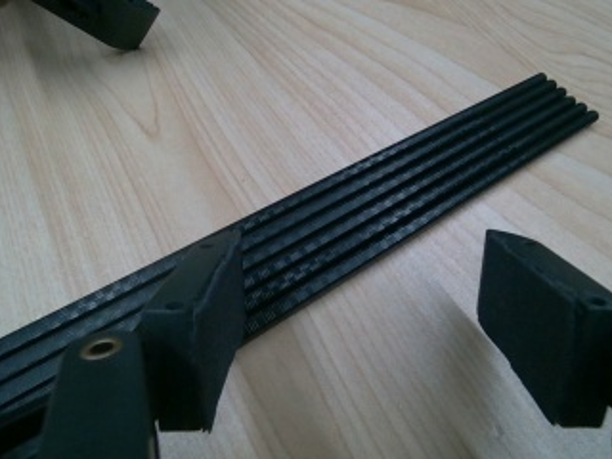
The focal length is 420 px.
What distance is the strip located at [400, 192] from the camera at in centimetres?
12.9 centimeters
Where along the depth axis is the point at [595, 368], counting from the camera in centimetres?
6.3 centimeters
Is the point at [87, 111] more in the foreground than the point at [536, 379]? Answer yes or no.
no
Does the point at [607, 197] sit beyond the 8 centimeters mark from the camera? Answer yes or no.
yes
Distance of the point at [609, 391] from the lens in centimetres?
6.3 centimeters
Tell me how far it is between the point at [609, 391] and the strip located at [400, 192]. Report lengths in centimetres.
7.7 centimeters
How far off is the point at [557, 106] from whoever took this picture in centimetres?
14.1 centimeters
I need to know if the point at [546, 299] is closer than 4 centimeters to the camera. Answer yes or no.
no
